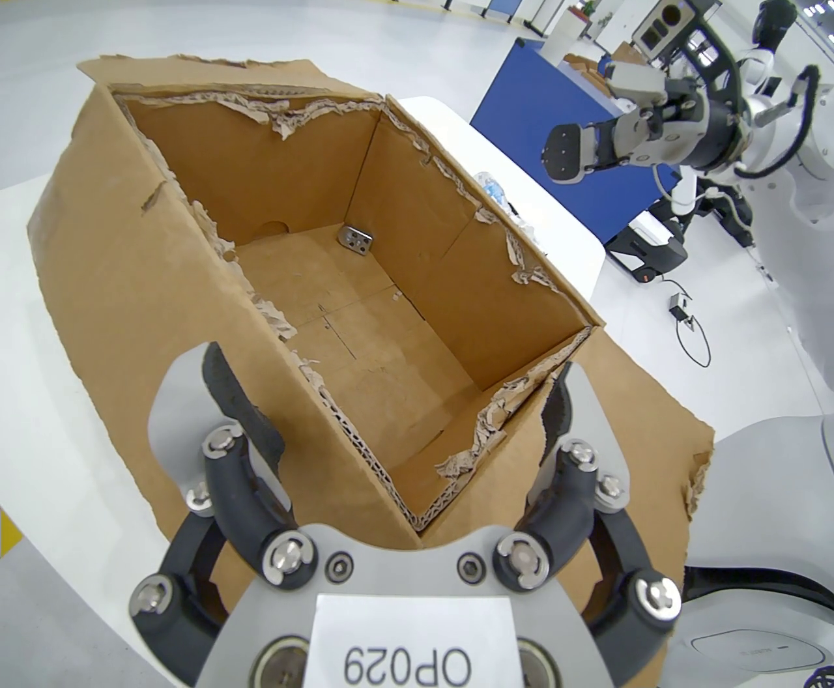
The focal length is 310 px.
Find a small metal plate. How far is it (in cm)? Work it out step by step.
Location: (354, 240)
Opposite edges: (338, 233), (370, 246)
Size in pixels = √((370 - 338)² + (246 - 233)²) = 35 px
Physical size ≈ 4.5 cm
Distance from the camera = focal length × physical size / size in pixels = 310 × 4.5 / 35 = 39.9 cm
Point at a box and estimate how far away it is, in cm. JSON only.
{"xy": [128, 237], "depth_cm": 16.8}
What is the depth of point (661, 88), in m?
0.207
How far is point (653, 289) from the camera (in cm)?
235.2
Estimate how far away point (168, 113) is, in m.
0.208
